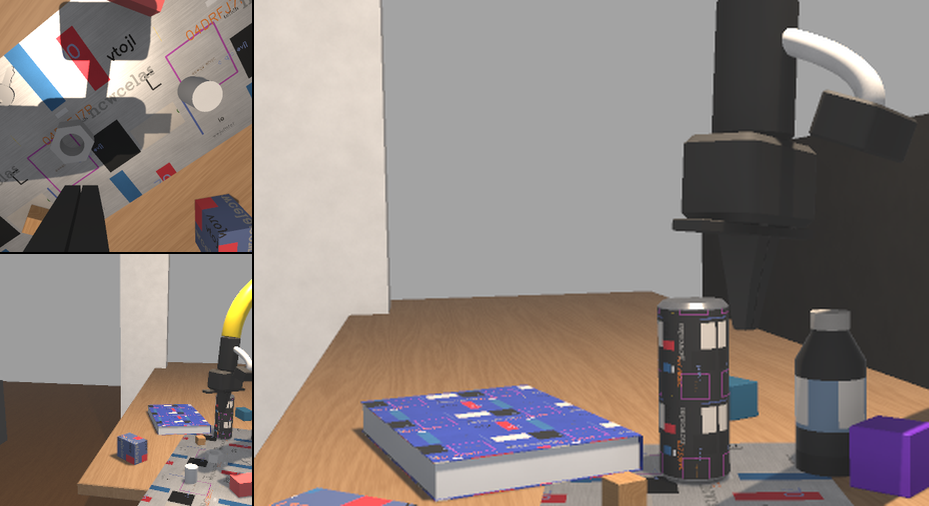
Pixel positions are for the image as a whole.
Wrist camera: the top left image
The hand is nearer to either the nut or the key, and that one is the nut.
Counting only the direction the gripper points, the cylinder located at [200, 93] is ahead of the jaw tips by 11 centimeters.
The box located at [225, 226] lies ahead of the gripper tips, along the gripper axis, by 10 centimeters.
In the tool frame, the up-or-down offset from the tool line to the box located at [225, 226] is 11 centimeters down.
